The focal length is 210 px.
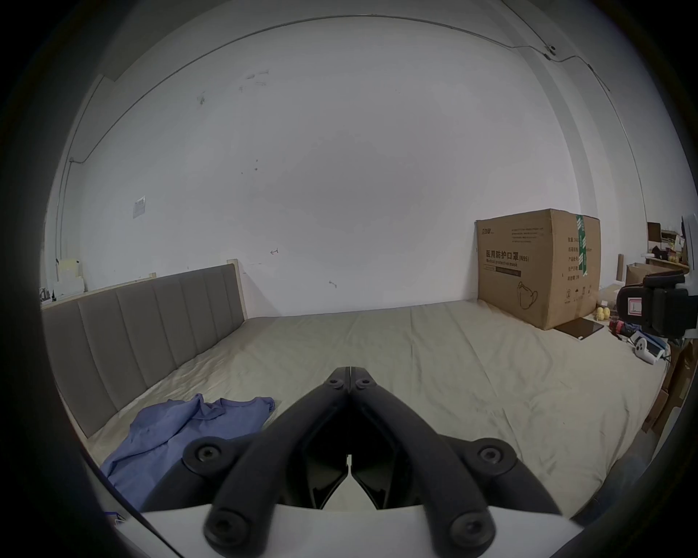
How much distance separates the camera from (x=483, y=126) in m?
0.938

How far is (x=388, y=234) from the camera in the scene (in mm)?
1124

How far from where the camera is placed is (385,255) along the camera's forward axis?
3.748ft

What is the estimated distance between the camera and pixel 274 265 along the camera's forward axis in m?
1.173

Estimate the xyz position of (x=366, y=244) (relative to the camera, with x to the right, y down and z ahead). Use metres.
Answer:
(0.096, -0.197, 1.137)

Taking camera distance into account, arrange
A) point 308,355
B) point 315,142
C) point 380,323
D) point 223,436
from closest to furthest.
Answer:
point 223,436
point 308,355
point 380,323
point 315,142

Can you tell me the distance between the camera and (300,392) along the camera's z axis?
0.485 meters

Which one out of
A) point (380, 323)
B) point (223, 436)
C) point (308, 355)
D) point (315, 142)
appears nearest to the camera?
point (223, 436)

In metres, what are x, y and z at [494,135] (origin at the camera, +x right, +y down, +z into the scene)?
(0.985, -0.982, 0.941)

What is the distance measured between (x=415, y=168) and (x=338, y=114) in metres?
0.589

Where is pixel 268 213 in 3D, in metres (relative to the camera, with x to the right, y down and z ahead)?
(-0.483, -0.395, 1.125)

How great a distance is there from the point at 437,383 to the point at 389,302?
2.403 ft

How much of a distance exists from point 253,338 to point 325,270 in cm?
54.3

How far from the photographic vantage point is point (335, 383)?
91 mm

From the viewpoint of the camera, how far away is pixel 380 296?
1178mm

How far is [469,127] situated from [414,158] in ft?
1.636

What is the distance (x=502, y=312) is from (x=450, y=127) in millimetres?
1147

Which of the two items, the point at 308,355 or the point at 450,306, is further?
the point at 450,306

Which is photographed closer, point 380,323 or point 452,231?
point 380,323

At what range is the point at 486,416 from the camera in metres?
0.312

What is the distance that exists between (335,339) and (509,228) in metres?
0.979

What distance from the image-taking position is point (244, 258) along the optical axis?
1171mm

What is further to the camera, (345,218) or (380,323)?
(345,218)
